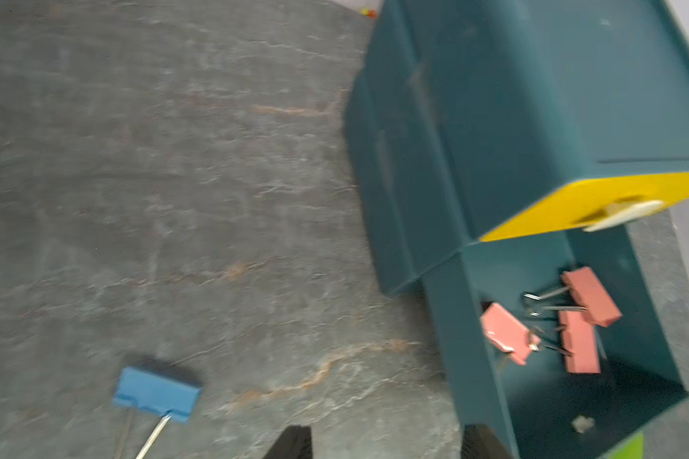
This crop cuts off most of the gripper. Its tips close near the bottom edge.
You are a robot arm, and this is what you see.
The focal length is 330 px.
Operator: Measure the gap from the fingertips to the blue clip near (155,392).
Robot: 21.7 cm, roughly.
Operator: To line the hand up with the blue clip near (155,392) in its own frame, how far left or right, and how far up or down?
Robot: It's 16.1 cm to the left and 10.0 cm down.
